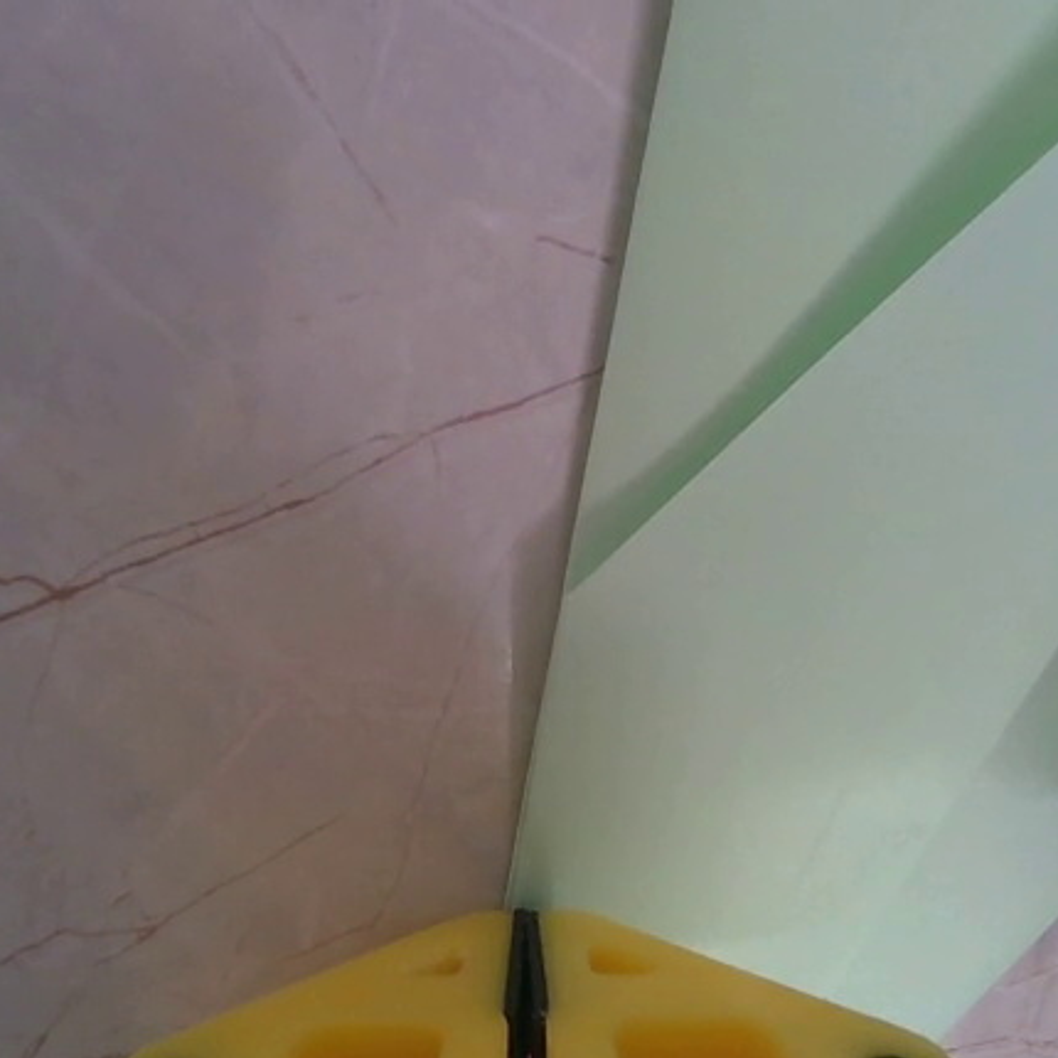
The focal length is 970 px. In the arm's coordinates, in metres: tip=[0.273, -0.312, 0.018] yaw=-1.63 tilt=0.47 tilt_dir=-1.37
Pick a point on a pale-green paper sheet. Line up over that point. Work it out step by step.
Pale-green paper sheet: pixel (965, 301)
Going straight down, the gripper lands at: (520, 951)
Gap right in the image ≈ 0.047 m
Gap up in the image ≈ 0.059 m
Image right, in the arm's axes = (cos(yaw), sin(yaw)) = (cos(-1.63), sin(-1.63)) = (-0.059, -0.998)
Image up, in the arm's axes = (-sin(yaw), cos(yaw)) = (0.998, -0.059)
Move = gap right × image right + gap up × image up = 0.047 × (-0.059, -0.998) + 0.059 × (0.998, -0.059) = (0.056, -0.050) m
New position = tip + move = (0.273, -0.312) + (0.056, -0.050) = (0.329, -0.362) m
Distance to move = √(0.056² + (-0.050)²) = 0.075 m
Lined up already (within 0.02 m)? 0.075 ≥ 0.02, so no
